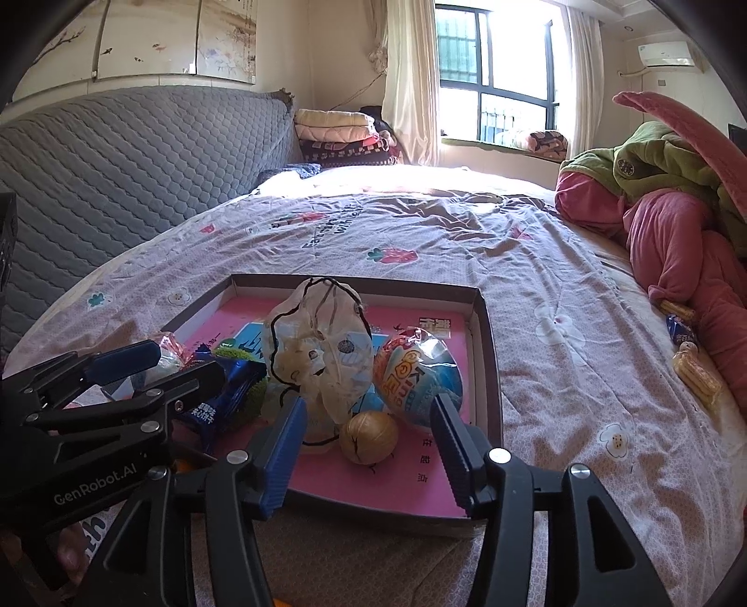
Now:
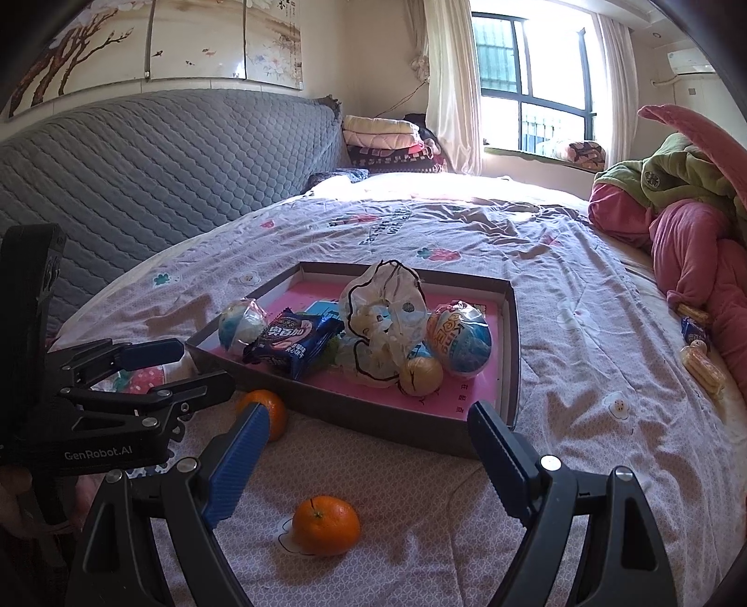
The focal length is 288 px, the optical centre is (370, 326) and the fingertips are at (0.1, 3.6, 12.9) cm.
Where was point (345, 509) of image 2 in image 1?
out of view
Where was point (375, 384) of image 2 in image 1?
[309, 450]
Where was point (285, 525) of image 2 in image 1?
out of view
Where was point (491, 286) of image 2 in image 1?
[456, 296]
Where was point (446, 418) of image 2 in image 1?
[400, 514]
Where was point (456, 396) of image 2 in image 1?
[417, 457]
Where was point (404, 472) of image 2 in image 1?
[353, 565]
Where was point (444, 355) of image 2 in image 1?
[398, 408]
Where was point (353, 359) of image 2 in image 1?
[280, 414]
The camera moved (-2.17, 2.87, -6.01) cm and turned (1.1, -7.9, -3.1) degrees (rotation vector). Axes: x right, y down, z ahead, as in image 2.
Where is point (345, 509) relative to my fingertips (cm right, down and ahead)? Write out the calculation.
Match in image 1: out of view, so can't triangulate
Estimated depth ≈ 13.6 cm
Right of the camera ≈ -1.4 cm
Down from the camera ≈ 10.1 cm
Offset = (right, down, depth) - fingertips = (-1.4, 10.1, 13.6) - (0.1, 3.6, 12.9) = (-1.5, 6.5, 0.7) cm
Between the fingers? no
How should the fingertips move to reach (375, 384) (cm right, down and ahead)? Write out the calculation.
Match in image 1: (309, 450)
Lens distortion: too large to triangulate
Estimated depth ≈ 21.3 cm
Right of the camera = (x - centre x) · depth / focal length = (375 - 370) · 21.3 / 288 = 0.4 cm
Down from the camera = (y - centre y) · depth / focal length = (384 - 326) · 21.3 / 288 = 4.3 cm
Offset = (right, down, depth) - fingertips = (0.4, 4.3, 21.3) - (0.1, 3.6, 12.9) = (0.3, 0.7, 8.4) cm
Between the fingers? no
